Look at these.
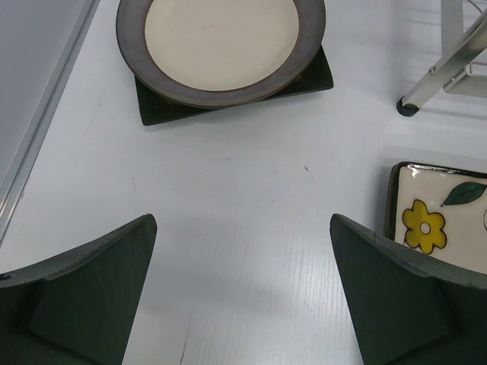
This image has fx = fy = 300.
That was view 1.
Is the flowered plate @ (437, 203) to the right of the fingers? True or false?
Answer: true
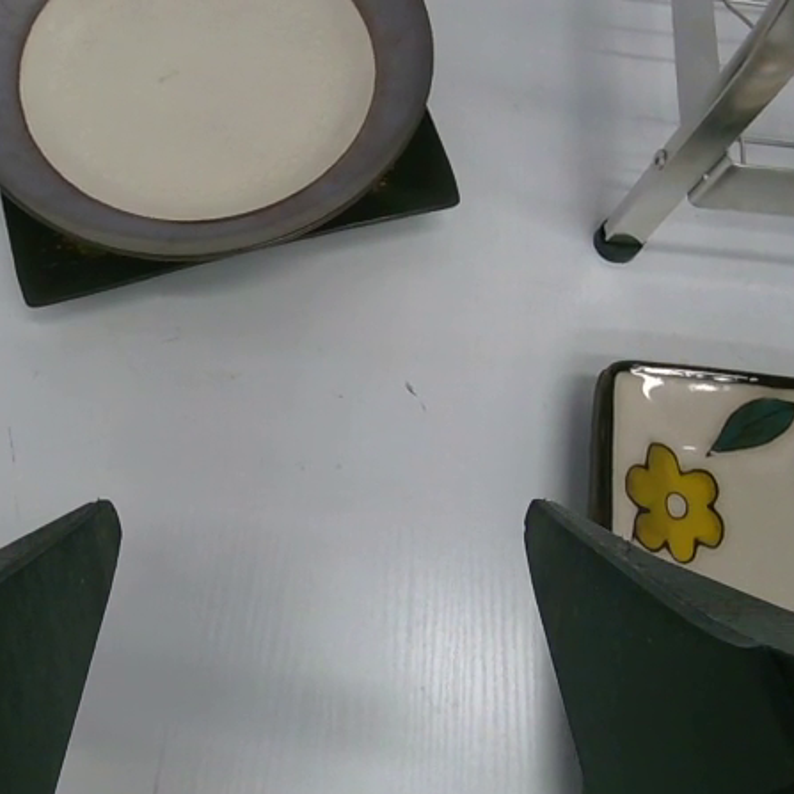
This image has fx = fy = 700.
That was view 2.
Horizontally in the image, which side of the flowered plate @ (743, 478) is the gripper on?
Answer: left
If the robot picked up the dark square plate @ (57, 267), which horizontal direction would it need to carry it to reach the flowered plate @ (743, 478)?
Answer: right
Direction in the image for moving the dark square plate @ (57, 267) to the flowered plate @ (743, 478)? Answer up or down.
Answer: down
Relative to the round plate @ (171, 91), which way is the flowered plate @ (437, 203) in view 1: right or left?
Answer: right
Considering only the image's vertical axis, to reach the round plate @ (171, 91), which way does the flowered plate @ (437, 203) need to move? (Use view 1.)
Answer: up
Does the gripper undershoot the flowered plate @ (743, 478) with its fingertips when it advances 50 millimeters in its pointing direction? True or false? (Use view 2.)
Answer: true
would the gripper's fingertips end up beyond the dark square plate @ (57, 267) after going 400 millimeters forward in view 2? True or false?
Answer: true
